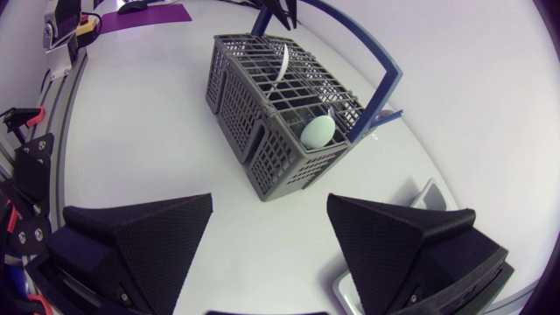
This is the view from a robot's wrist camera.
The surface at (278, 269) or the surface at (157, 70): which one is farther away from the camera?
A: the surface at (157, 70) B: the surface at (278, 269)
A
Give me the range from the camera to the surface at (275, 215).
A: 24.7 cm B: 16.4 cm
A
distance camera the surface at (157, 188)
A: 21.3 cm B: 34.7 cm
A
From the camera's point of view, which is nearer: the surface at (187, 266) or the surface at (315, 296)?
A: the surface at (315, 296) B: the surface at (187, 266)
B
